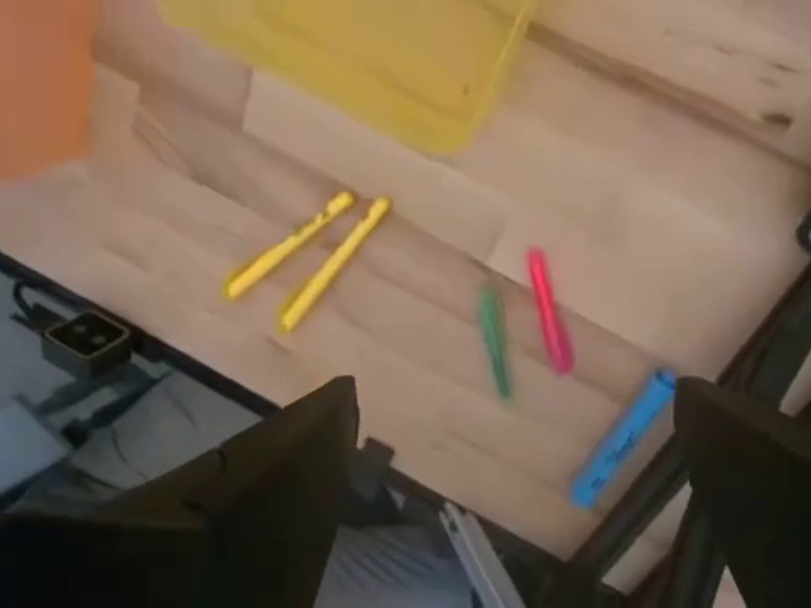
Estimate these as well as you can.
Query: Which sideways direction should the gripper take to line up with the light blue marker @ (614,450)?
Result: right
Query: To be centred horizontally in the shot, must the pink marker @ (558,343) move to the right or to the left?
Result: left
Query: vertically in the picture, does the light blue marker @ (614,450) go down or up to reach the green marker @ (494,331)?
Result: up
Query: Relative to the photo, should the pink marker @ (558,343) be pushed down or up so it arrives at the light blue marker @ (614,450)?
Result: down
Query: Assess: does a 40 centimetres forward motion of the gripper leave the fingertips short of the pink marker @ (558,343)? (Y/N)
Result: N
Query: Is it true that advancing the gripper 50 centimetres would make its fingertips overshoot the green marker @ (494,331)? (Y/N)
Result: Y
